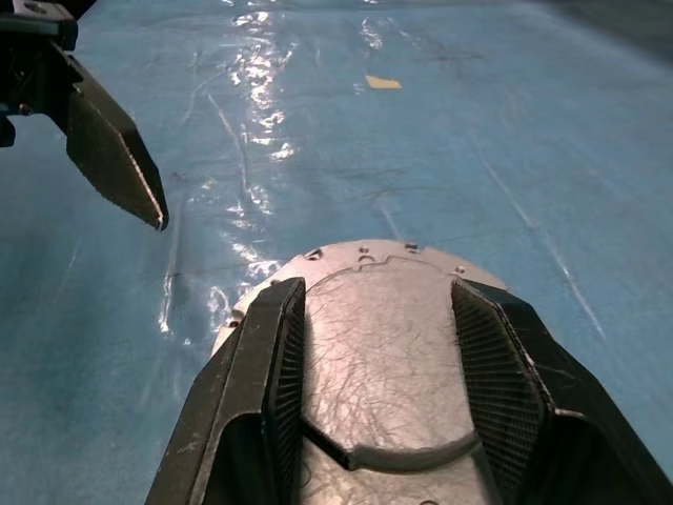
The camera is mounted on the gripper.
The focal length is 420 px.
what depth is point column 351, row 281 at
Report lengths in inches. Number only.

4.5

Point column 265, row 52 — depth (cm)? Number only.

36.8

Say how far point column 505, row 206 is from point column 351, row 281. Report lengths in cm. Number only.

14.2

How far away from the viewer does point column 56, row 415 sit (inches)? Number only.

5.1

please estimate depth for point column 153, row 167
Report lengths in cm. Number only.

13.2

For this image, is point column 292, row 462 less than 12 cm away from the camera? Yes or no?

yes

